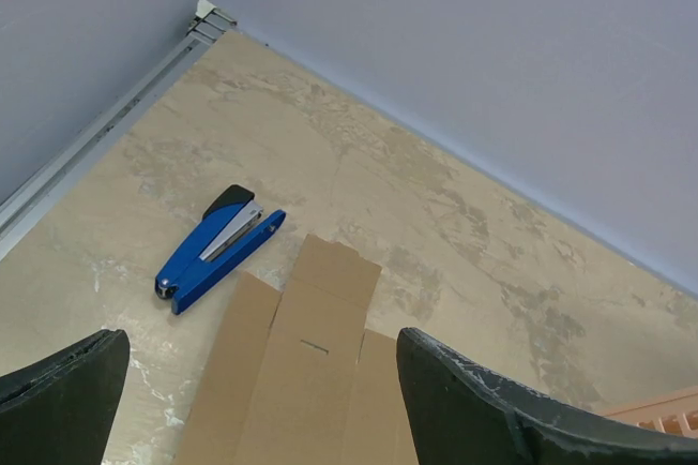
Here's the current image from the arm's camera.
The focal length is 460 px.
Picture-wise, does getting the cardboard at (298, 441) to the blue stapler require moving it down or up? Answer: up
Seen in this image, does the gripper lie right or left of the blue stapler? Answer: right
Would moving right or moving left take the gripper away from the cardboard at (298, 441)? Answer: left
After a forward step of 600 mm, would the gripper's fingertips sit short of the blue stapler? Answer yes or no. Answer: no
